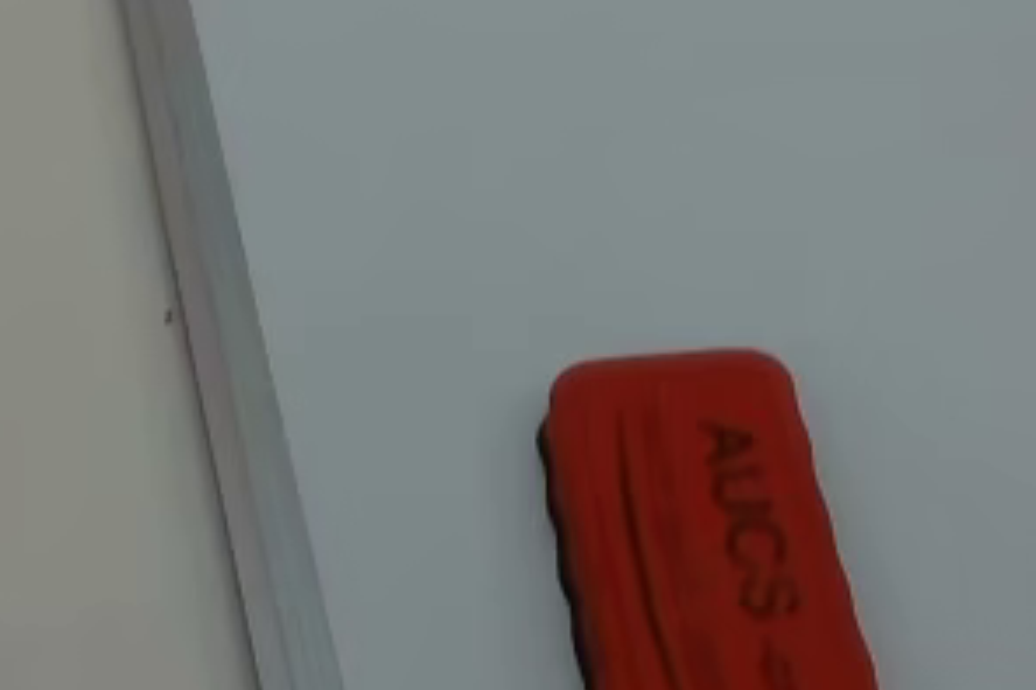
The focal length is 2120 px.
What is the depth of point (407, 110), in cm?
55.1
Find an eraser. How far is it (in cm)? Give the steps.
Position in the image: (719, 590)
Opposite edges: (572, 618), (840, 567)
Size in the image = √((840 - 572)² + (618 - 567)²) = 273 px
Actual size ≈ 5.7 cm
Distance from the camera = focal length × actual size / size in the image = 2120 × 5.7 / 273 = 44.3 cm
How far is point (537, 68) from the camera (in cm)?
56.4
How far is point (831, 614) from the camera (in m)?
0.44
